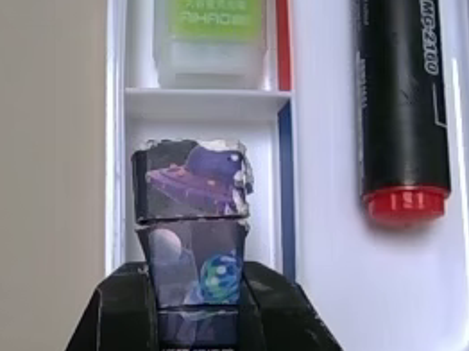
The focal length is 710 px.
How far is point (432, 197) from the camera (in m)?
0.15
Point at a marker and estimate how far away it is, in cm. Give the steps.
Position in the image: (403, 120)
Edge pixels: (355, 22), (439, 18)
Apparent size = sqrt((439 - 355)^2 + (22 - 18)^2) = 84 px
Actual size ≈ 1.8 cm
Depth = focal length * actual size / apparent size = 710 * 1.8 / 84 = 15.2 cm
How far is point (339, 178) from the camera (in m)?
0.16
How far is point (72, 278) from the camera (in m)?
0.16
